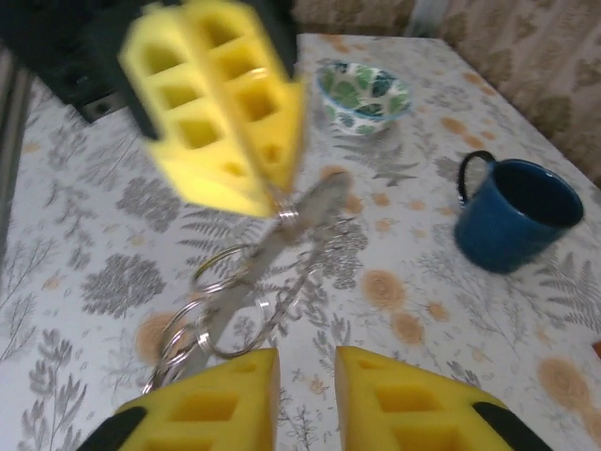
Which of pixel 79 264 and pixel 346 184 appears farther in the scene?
pixel 346 184

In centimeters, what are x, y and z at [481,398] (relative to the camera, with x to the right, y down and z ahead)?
(3.1, 3.1, 6.4)

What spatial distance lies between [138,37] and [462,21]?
792 millimetres

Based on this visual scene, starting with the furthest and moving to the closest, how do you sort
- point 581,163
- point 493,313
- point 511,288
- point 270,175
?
point 581,163
point 511,288
point 493,313
point 270,175

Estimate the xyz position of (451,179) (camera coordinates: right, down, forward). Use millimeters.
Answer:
(188, -57, 465)

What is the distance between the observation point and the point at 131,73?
0.101 meters

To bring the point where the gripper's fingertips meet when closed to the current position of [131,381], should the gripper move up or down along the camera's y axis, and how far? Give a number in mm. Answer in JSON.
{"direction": "down", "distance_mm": 75}

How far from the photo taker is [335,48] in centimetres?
63.8

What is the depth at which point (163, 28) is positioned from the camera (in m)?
0.100

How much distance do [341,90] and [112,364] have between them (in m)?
0.419

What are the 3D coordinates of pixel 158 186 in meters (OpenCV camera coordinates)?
(-0.148, -0.039, 0.372)

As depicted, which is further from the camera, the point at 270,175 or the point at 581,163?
the point at 581,163

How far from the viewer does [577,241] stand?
43.4cm

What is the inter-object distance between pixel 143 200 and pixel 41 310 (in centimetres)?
12.8

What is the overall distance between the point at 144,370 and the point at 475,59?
29.75 inches

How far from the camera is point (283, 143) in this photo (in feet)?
0.346

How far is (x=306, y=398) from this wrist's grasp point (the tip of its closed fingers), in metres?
0.201

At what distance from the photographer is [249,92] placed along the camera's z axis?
10.5cm

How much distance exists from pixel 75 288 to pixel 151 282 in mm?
58

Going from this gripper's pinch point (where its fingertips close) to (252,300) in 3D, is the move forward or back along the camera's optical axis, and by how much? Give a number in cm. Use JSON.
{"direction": "forward", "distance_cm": 22.0}

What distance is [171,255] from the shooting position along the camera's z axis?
326 mm

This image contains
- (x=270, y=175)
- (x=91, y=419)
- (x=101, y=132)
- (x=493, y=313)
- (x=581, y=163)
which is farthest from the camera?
(x=581, y=163)

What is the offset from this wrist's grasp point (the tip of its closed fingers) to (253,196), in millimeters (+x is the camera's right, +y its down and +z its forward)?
(-15, -44, 10)

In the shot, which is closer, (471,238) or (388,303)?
(388,303)

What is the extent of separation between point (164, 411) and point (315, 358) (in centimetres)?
24.2

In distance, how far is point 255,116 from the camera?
0.110 m

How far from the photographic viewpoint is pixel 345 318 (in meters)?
0.318
